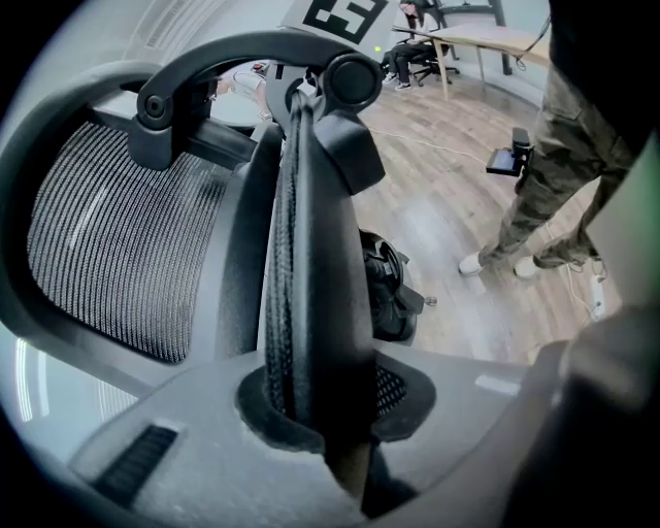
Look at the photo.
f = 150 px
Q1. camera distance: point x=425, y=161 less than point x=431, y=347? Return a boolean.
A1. false

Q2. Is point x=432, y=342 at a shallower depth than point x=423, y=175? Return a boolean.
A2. true

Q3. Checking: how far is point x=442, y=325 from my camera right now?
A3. 753 mm

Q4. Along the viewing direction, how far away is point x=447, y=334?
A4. 723 mm

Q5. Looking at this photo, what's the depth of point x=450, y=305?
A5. 757 mm

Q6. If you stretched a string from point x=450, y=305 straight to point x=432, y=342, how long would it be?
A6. 240 mm

